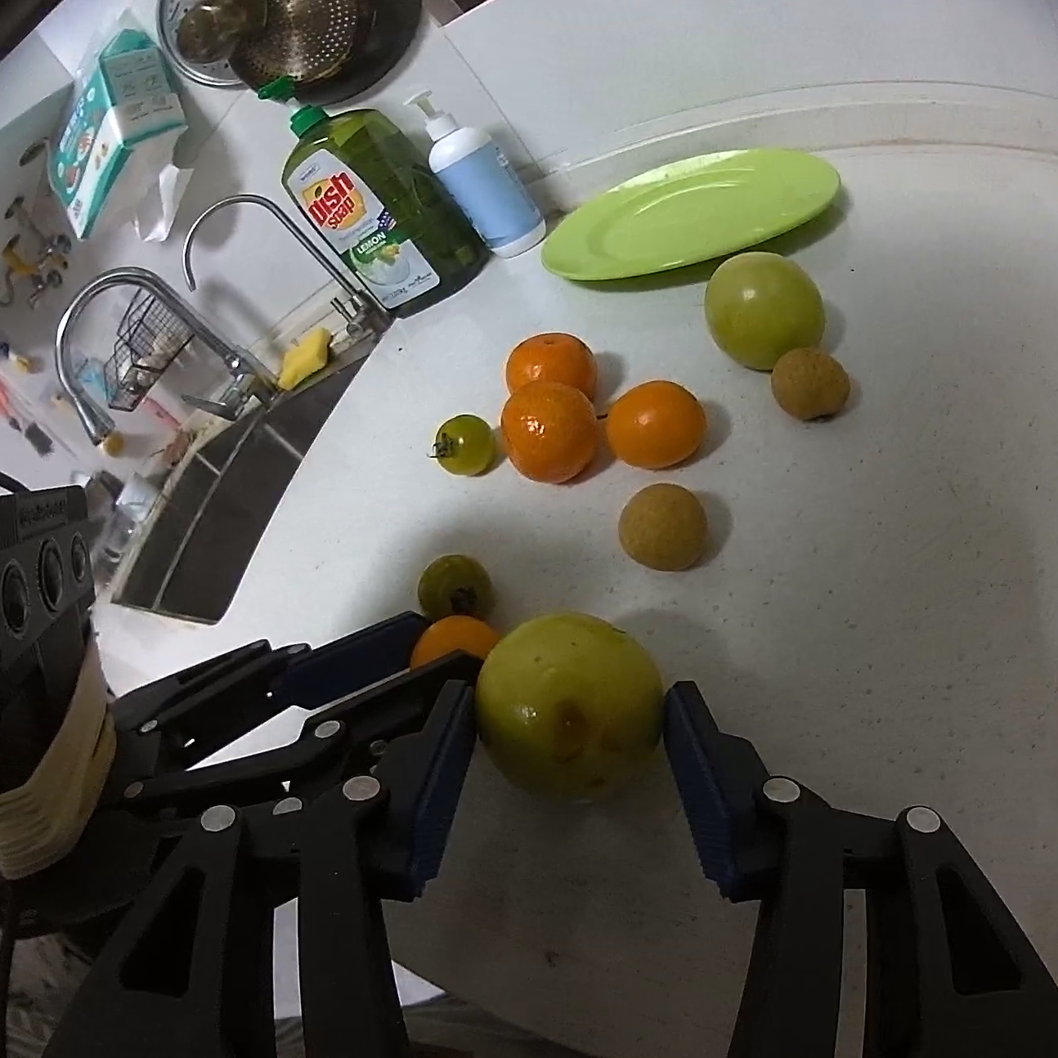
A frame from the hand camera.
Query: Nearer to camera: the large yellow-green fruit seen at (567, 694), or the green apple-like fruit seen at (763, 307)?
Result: the large yellow-green fruit
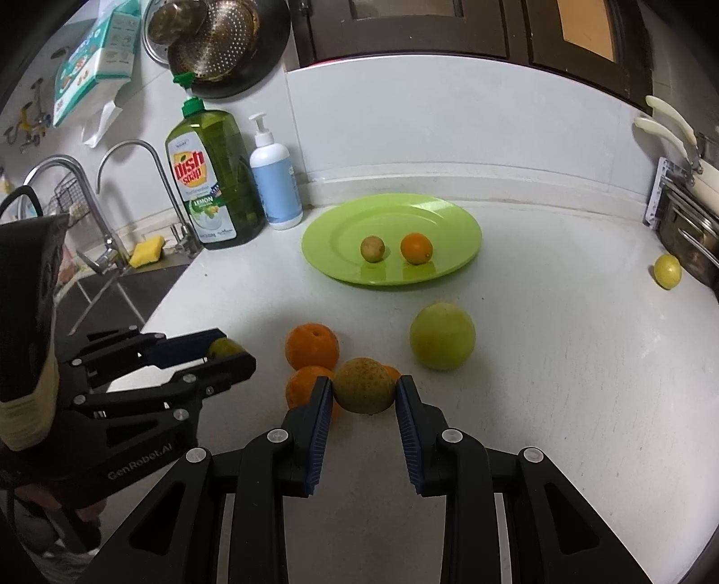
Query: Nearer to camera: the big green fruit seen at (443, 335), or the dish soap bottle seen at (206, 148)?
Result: the big green fruit
